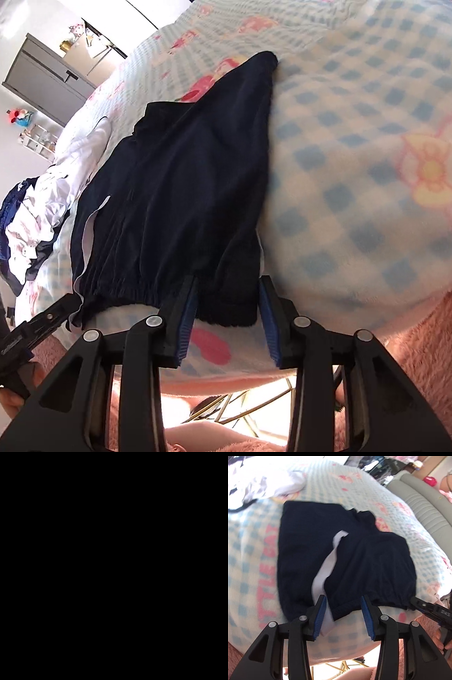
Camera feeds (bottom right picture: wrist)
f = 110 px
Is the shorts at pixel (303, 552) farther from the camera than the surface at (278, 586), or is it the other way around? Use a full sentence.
In terms of distance to the camera, between the shorts at pixel (303, 552) and the surface at (278, 586) the larger belongs to the shorts at pixel (303, 552).
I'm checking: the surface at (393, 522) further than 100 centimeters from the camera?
No
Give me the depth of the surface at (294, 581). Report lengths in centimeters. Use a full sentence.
The depth of the surface at (294, 581) is 12.5 centimeters.
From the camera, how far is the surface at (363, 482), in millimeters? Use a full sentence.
The depth of the surface at (363, 482) is 703 millimeters.
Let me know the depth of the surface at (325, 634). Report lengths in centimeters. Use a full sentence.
The z-distance from the camera to the surface at (325, 634) is 11.9 centimeters.
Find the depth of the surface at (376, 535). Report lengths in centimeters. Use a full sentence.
Seen from the camera, the surface at (376, 535) lies at a depth of 26.8 centimeters.
